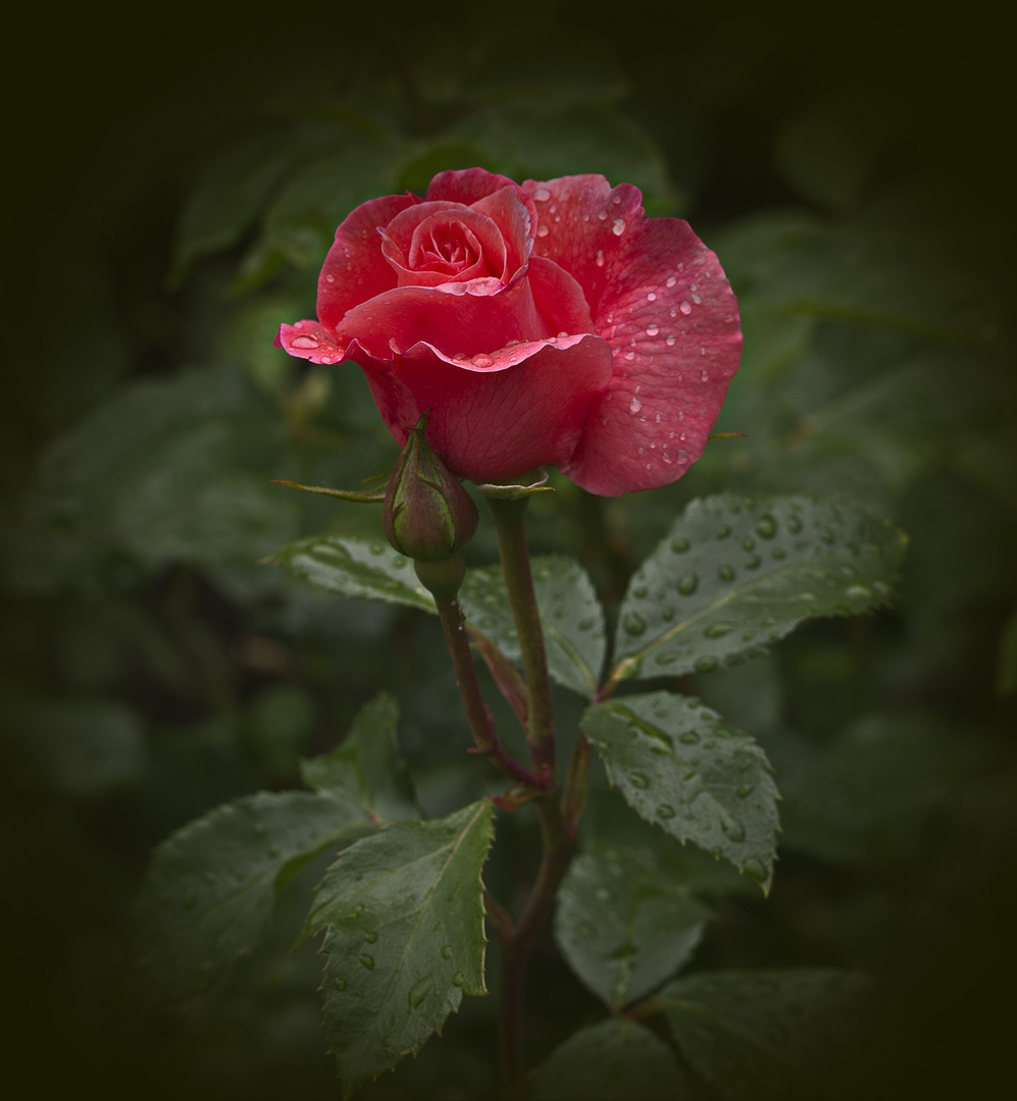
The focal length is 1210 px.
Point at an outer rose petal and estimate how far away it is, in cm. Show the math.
Location: (642, 331)
Opposite edges: (602, 177), (672, 481)
Apparent span = √((672 - 602)² + (481 - 177)²) = 312 px
Physical span ≈ 5.4 cm
Distance from the camera = focal length · physical span / apparent span = 1210 · 5.4 / 312 = 20.9 cm
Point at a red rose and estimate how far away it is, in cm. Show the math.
Location: (531, 327)
Opposite edges: (319, 277), (732, 373)
Apparent span = √((732 - 319)² + (373 - 277)²) = 424 px
Physical span ≈ 7.3 cm
Distance from the camera = focal length · physical span / apparent span = 1210 · 7.3 / 424 = 20.8 cm
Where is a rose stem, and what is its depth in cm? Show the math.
Location: (526, 627)
Opposite edges: (505, 499), (549, 772)
Apparent span = √((549 - 505)² + (772 - 499)²) = 277 px
Physical span ≈ 5.2 cm
Distance from the camera = focal length · physical span / apparent span = 1210 · 5.2 / 277 = 22.7 cm
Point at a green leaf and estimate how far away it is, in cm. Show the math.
Location: (750, 580)
Opposite edges: (617, 633), (893, 527)
Apparent span = √((893 - 617)² + (633 - 527)²) = 296 px
Physical span ≈ 6.4 cm
Distance from the camera = focal length · physical span / apparent span = 1210 · 6.4 / 296 = 26.2 cm
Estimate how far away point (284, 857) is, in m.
0.267
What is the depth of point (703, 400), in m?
0.208
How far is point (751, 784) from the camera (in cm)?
22.3
